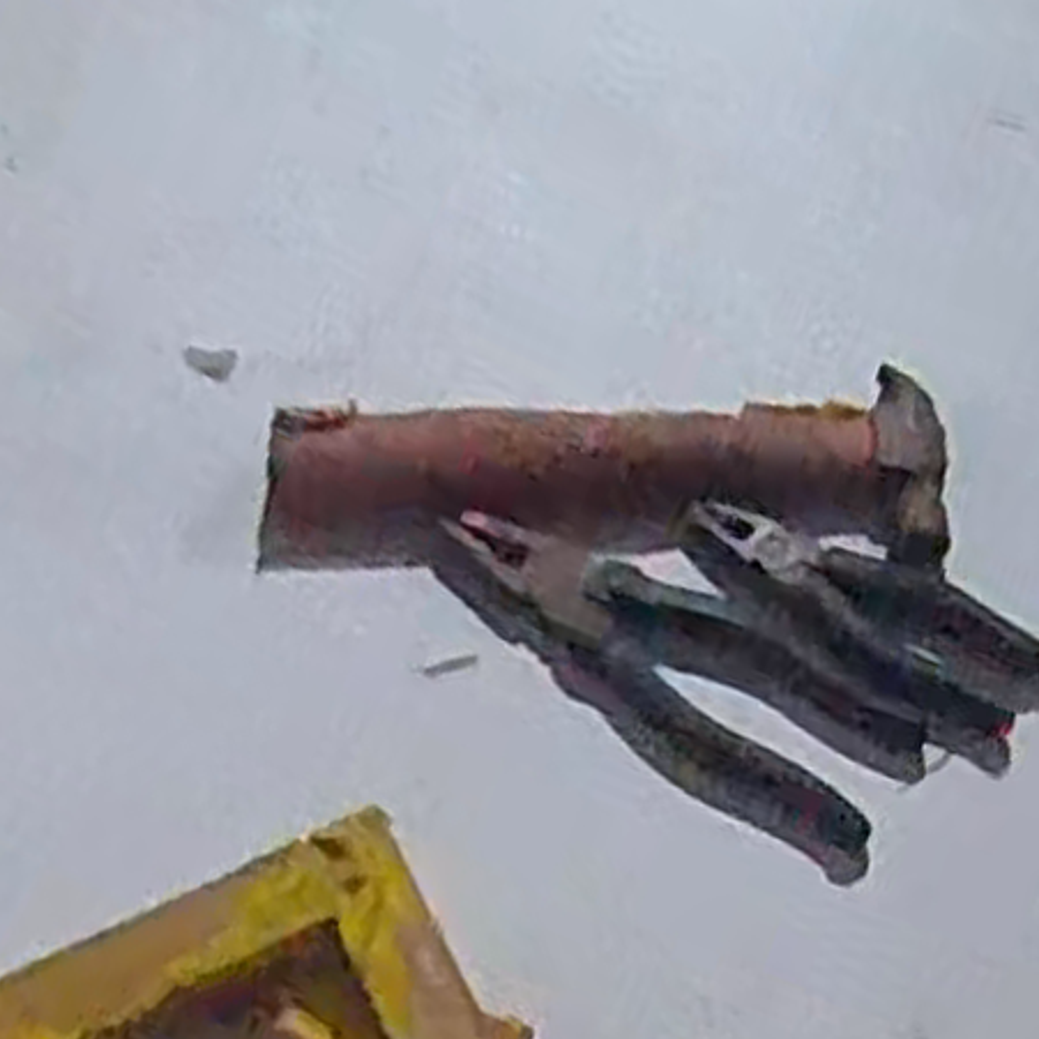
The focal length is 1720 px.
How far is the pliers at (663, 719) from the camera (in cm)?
64.2
